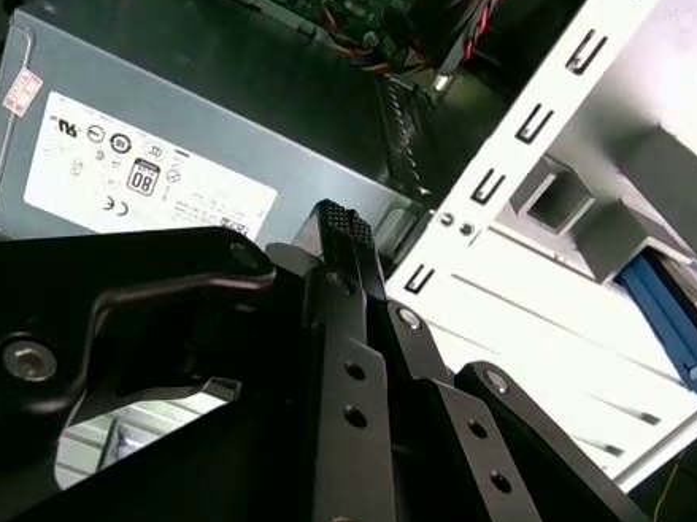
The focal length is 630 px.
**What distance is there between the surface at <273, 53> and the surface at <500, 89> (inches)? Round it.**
approx. 5 in

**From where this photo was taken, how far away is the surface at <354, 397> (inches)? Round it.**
approx. 3 in

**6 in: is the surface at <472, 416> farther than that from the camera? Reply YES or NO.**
NO

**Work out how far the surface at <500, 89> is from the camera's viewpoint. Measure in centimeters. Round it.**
approx. 19 cm

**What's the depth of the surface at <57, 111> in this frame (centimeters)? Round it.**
approx. 19 cm

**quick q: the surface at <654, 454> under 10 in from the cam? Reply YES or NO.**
NO

